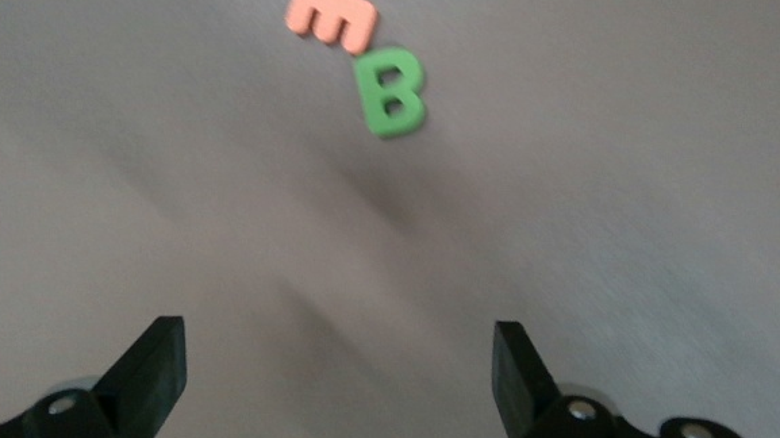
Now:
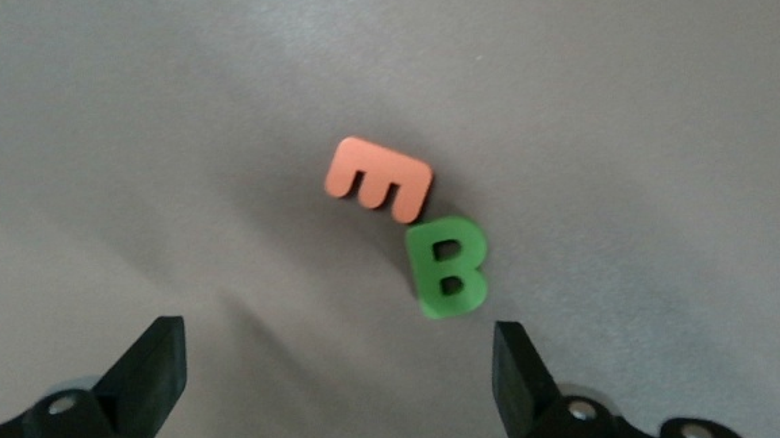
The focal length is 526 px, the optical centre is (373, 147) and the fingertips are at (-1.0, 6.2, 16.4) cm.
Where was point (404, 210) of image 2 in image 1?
[353, 42]
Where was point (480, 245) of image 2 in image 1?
[416, 70]
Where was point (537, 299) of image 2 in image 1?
[473, 128]
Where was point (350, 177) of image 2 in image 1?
[307, 16]
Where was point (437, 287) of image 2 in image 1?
[381, 109]
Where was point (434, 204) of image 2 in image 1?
[380, 41]
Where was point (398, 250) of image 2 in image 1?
[350, 82]
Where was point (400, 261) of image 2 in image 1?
[353, 91]
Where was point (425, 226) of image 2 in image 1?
[370, 56]
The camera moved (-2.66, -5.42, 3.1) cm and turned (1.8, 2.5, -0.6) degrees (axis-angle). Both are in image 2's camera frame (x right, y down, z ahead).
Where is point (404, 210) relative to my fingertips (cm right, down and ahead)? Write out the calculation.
In image 1: (353, 42)
Lens distortion: small
With the camera's turn undone = (353, 42) rotated by (-1.8, -2.5, 0.6) degrees = (331, 59)
Shift in y = 59 - 210 = -151 px
Pixels from centre = 59 - 147 = -88 px
Depth = (focal length * move down - pixels from centre * move ahead) / shift = (526 * (-5.42) - (-88) * 3.1) / (-151) = (-2850.92 - (-272.8)) / (-151) = -2578.12 / (-151) = 17.1 cm
Right of the camera = (x - centre x) * depth / focal length = (404 - 373) * 17.1 / 526 = 1.0 cm
Down from the camera = (y - centre y) * depth / focal length = (210 - 147) * 17.1 / 526 = 2.0 cm
Offset = (right, down, depth) - fingertips = (1.0, 2.0, 17.1) - (-1.0, 6.2, 16.4) = (2.0, -4.2, 0.7) cm
Is that point where the fingertips would close? no
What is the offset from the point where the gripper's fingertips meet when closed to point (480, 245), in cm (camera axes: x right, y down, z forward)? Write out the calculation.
In image 1: (416, 70)
Lens distortion: small
With the camera's turn undone = (416, 70) rotated by (-1.8, -2.5, 0.6) degrees = (394, 87)
Shift in y = 87 - 245 = -158 px
Pixels from centre = 87 - 147 = -60 px
Depth = (focal length * move down - pixels from centre * move ahead) / shift = (526 * (-5.42) - (-60) * 3.1) / (-158) = (-2850.92 - (-186)) / (-158) = -2664.92 / (-158) = 16.9 cm
Right of the camera = (x - centre x) * depth / focal length = (480 - 373) * 16.9 / 526 = 3.4 cm
Down from the camera = (y - centre y) * depth / focal length = (245 - 147) * 16.9 / 526 = 3.1 cm
Offset = (right, down, depth) - fingertips = (3.4, 3.1, 16.9) - (-1.0, 6.2, 16.4) = (4.4, -3.1, 0.5) cm
Is that point where the fingertips would close? no
